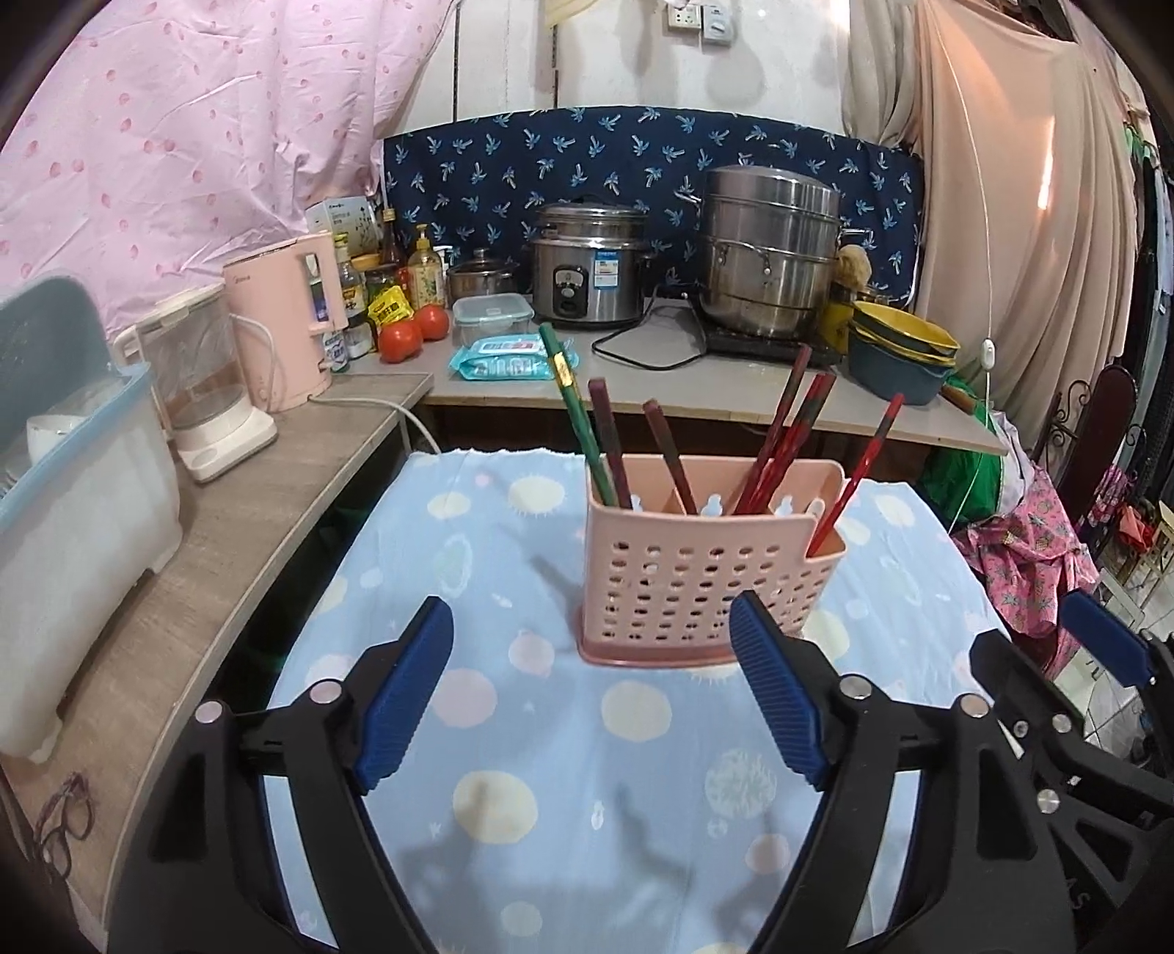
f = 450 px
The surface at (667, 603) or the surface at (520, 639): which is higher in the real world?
The surface at (667, 603).
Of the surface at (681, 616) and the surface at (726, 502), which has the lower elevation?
The surface at (681, 616).
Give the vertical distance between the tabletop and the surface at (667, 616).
5.4 cm.
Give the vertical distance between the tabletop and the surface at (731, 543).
12.2 cm.
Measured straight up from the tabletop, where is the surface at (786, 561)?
10.2 cm.
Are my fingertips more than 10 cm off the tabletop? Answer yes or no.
Yes.
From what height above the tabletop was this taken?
30.0 cm.
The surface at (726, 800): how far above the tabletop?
0.0 cm.
